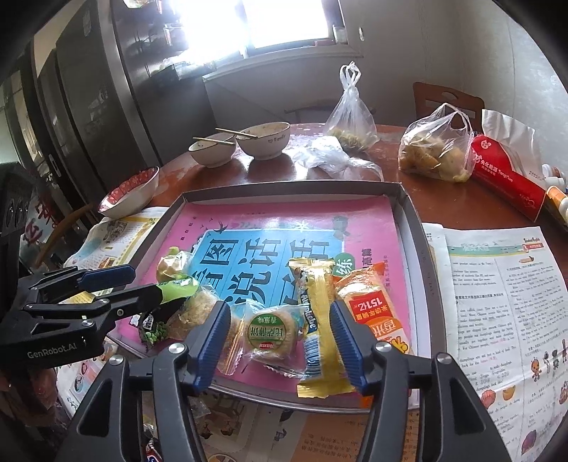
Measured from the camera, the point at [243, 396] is 4 inches away.
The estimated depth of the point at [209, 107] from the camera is 42 inches.
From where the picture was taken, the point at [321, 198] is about 10 inches away.
